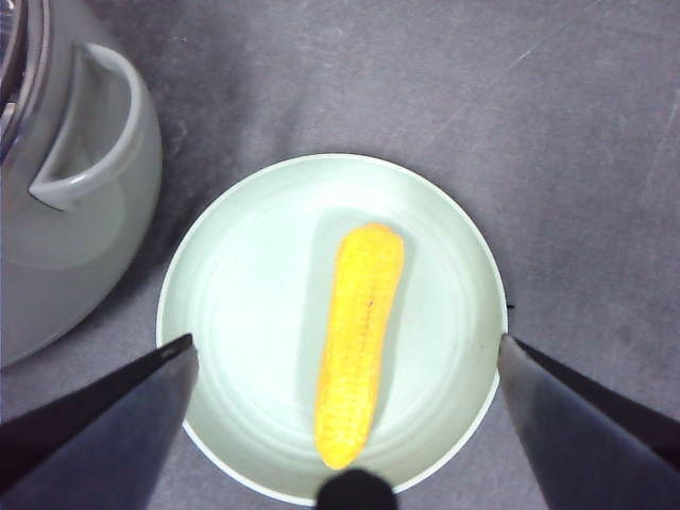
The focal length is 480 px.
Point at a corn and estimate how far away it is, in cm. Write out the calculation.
Location: (360, 340)
Edges: (335, 469), (376, 223)
Size in pixels = √((376 − 335)² + (469 − 223)²) = 249 px
True size ≈ 13.6 cm
Distance from the camera = focal length × true size / size in pixels = 480 × 13.6 / 249 = 26.2 cm
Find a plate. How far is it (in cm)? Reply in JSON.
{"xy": [245, 267], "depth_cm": 30.4}
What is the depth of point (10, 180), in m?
0.19
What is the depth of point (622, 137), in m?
0.32
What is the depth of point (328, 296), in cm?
29.9
